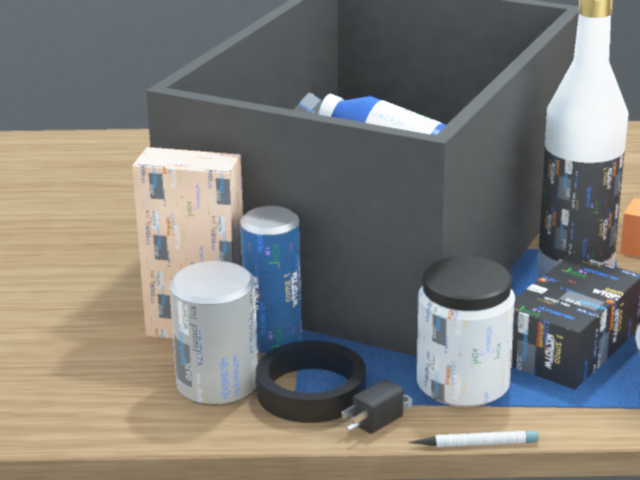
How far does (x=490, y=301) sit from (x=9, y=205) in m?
0.660

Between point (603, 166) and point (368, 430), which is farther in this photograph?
point (603, 166)

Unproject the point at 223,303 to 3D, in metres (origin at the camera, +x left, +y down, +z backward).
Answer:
(0.082, 0.054, -1.239)

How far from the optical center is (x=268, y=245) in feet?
4.267

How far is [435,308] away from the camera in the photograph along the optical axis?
1.245m

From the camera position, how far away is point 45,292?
1476mm

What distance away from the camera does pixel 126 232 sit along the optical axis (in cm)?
159.3

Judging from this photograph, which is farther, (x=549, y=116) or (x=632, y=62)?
(x=632, y=62)

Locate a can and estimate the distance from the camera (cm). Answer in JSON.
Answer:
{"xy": [214, 332], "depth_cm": 125.0}

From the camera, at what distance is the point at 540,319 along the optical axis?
4.247 feet

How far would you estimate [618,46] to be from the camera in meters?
4.596

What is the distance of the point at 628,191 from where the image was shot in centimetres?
166.7

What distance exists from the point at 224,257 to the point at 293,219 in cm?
7.7

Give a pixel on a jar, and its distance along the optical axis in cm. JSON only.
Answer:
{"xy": [465, 331], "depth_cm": 123.7}

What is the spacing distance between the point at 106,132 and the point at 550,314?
748 mm

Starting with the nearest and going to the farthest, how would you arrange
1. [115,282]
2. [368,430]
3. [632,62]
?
[368,430] < [115,282] < [632,62]

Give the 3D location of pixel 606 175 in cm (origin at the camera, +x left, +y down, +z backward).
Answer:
(-27.2, -6.1, -138.4)

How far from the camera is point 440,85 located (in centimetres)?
166.4

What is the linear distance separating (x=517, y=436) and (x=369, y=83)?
0.601 m
